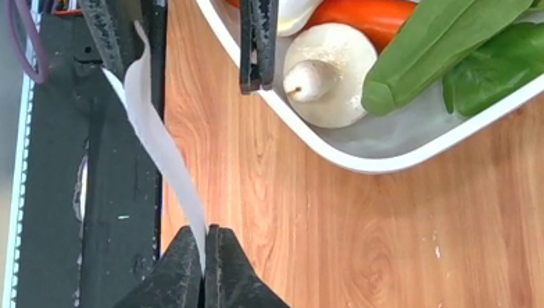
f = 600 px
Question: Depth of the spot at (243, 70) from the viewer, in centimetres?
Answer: 13.0

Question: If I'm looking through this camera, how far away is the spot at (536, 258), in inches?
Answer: 17.7

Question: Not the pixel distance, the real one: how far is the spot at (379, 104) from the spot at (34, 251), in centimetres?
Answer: 30.0

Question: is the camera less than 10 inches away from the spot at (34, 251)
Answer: no

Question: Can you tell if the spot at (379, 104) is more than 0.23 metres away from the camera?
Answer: yes

